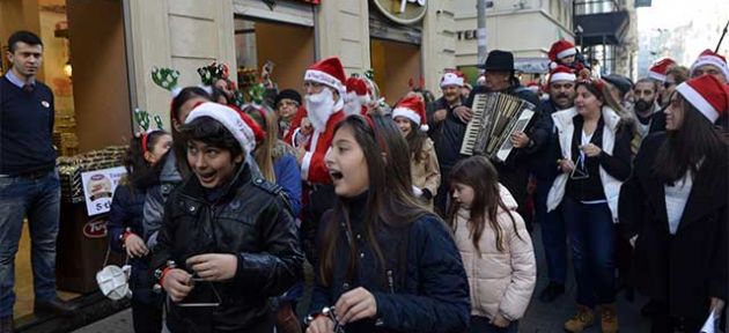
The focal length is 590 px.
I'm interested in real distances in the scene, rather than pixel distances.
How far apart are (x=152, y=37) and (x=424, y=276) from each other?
501cm

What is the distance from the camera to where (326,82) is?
170 inches

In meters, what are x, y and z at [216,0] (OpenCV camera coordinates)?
(-1.74, -1.95, 6.95)

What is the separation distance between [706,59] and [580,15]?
30049 mm

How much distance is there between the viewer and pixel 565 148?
466 centimetres

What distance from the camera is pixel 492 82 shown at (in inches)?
206

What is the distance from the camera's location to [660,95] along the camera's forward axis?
623cm

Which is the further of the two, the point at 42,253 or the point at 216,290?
the point at 42,253

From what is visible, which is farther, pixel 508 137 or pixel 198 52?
pixel 198 52

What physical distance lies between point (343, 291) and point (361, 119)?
62 cm

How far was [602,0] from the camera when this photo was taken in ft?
119

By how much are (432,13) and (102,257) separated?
920 cm

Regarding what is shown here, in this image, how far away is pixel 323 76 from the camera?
170 inches

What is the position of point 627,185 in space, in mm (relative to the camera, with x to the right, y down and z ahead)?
(1668, 121, 3744)

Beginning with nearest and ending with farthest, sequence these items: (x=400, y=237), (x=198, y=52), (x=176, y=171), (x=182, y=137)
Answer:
(x=400, y=237) < (x=182, y=137) < (x=176, y=171) < (x=198, y=52)

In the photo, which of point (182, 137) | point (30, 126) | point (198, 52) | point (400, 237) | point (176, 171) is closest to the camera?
point (400, 237)

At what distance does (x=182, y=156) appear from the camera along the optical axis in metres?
2.78

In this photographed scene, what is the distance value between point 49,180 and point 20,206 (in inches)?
11.2

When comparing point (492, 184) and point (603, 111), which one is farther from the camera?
point (603, 111)

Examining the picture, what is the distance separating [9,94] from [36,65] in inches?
11.3

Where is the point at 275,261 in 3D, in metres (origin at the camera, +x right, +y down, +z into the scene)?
(-0.34, 0.37, 2.29)

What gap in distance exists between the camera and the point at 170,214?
2.39 metres

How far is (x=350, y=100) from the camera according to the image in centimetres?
476
